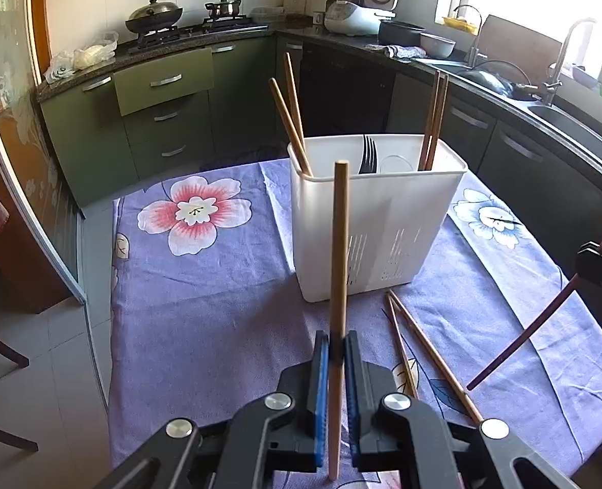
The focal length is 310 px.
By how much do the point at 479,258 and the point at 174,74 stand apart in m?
1.443

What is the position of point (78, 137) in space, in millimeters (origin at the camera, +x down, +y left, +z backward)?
(-542, 1115, -1205)

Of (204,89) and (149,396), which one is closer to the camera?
(149,396)

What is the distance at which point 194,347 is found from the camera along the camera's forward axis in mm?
286

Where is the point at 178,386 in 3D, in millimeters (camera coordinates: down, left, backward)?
(130, 118, -256)

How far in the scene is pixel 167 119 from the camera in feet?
4.716

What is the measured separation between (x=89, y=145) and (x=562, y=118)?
6.751 feet

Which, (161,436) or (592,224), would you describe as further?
(592,224)

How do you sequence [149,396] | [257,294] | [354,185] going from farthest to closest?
[257,294] > [149,396] > [354,185]

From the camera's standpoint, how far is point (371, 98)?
1074 millimetres

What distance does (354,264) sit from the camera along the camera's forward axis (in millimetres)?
288

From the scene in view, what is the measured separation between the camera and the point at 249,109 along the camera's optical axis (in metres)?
1.667

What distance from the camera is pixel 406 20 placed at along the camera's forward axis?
4.257ft

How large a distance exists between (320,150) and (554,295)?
36.9 cm

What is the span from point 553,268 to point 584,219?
0.376 metres

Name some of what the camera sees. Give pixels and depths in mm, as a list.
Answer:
- white utensil caddy (378, 221): 252 mm
- dark fork (368, 154): 264 mm
- light wooden chopstick (340, 256): 120 mm

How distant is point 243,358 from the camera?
0.919ft

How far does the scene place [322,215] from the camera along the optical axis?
0.767ft
